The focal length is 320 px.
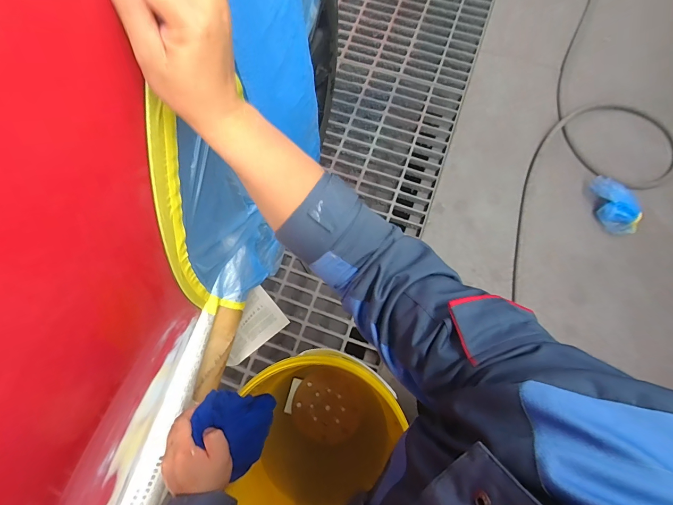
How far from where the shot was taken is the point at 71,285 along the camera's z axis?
0.266 m

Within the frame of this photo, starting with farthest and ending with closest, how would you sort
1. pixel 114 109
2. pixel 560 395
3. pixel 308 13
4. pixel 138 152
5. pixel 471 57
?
pixel 471 57, pixel 308 13, pixel 138 152, pixel 114 109, pixel 560 395

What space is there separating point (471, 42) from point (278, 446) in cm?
137.3

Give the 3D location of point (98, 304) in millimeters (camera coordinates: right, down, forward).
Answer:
(-226, 50, 305)

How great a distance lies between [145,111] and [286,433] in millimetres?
612

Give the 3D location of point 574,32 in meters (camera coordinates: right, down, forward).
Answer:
(0.862, -0.797, 1.164)

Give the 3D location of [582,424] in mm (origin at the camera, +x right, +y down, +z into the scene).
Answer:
(131, 92, 171)

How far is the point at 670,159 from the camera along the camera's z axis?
962 mm

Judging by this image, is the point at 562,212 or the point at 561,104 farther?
the point at 561,104

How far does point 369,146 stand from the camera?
3.334ft

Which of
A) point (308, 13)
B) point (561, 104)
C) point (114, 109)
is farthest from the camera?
point (561, 104)

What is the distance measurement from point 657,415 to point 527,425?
0.207 ft

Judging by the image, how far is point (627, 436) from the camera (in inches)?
6.57

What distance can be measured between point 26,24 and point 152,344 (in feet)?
1.178

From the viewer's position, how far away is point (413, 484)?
227mm

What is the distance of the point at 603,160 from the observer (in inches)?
35.34

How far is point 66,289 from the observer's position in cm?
26.4

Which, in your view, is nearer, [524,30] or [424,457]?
[424,457]

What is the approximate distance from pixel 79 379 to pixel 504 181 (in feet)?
3.301

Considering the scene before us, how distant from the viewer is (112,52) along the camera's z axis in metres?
0.235

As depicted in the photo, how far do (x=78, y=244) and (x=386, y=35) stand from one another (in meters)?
1.228

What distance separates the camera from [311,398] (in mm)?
668

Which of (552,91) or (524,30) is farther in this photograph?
(524,30)
